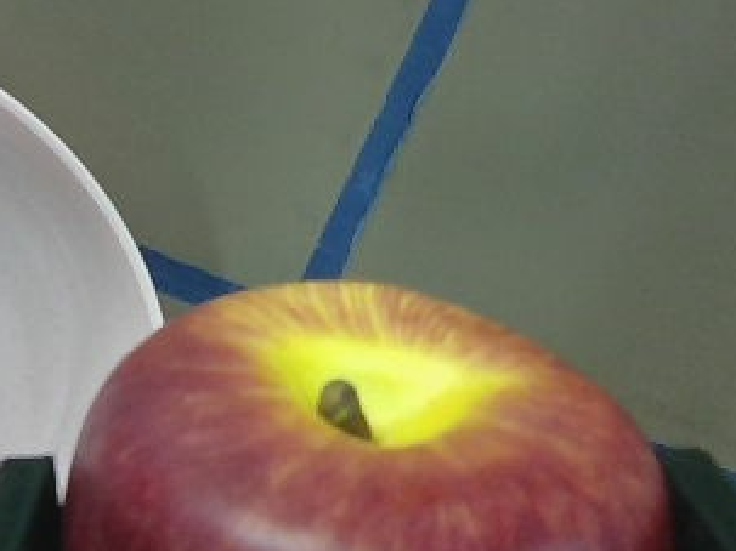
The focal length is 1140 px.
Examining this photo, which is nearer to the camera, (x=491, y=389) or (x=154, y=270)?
(x=491, y=389)

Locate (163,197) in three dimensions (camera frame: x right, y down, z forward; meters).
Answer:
(-0.052, -0.020, 0.289)

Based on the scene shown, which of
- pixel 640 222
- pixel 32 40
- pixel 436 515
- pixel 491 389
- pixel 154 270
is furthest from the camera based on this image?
pixel 640 222

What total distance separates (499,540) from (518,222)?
0.196 metres

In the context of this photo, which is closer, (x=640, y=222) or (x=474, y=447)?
(x=474, y=447)

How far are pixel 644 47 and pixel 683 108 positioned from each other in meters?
0.020

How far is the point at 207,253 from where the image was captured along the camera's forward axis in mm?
295

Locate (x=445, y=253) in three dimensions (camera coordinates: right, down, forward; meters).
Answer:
(0.021, -0.006, 0.308)

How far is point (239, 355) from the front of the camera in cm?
14.2

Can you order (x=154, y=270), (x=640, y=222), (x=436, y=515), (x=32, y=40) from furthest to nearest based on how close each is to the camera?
1. (x=640, y=222)
2. (x=154, y=270)
3. (x=32, y=40)
4. (x=436, y=515)

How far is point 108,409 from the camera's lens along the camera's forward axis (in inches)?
5.39

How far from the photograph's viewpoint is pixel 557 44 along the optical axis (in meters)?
0.297

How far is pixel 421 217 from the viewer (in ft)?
0.995

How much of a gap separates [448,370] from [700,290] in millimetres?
195

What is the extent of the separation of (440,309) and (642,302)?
17.3cm

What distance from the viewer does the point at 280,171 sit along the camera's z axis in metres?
0.293

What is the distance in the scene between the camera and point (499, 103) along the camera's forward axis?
0.299 metres

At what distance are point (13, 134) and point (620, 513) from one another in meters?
0.180

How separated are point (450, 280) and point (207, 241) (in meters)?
0.067

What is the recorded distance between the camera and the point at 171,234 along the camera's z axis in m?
0.292

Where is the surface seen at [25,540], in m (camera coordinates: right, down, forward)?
(-0.039, 0.030, 0.127)

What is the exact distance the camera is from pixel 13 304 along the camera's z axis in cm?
28.4
